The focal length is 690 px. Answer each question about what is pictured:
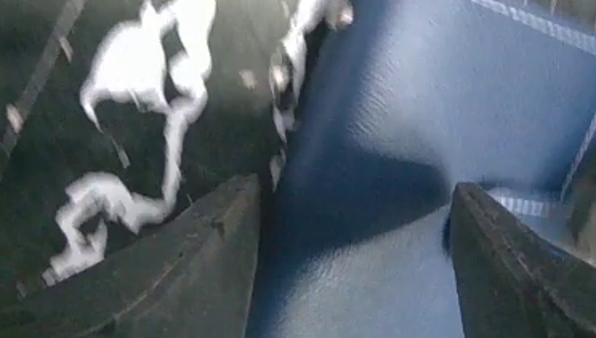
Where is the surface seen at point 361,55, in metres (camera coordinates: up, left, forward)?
(0.023, -0.013, 0.139)

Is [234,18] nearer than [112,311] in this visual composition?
No

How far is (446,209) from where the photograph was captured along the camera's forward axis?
0.517 ft

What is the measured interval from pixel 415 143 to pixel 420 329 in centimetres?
4.8

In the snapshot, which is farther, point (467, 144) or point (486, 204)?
point (467, 144)

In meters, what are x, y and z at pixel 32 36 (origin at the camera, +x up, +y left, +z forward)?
(0.023, 0.045, 0.122)

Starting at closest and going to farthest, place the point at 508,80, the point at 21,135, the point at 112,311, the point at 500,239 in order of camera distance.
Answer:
the point at 112,311
the point at 500,239
the point at 21,135
the point at 508,80

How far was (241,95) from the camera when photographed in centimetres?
14.2

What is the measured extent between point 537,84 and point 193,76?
3.04 inches

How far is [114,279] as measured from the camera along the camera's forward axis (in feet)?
0.306

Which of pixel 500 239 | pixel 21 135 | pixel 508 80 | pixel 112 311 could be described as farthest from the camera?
pixel 508 80

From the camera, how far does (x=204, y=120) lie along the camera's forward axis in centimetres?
14.1

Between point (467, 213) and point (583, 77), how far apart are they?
62 millimetres

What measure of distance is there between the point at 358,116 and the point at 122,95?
4.6 cm

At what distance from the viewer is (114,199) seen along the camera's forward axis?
141 mm

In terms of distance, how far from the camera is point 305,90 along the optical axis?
147 millimetres

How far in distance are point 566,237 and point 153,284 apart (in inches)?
4.61

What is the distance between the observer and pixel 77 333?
0.071 meters

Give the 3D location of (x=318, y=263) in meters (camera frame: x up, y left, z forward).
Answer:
(-0.020, -0.005, 0.152)

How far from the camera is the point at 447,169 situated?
0.503 feet

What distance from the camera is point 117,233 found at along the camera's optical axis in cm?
14.4

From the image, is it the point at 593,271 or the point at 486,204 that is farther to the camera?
the point at 486,204
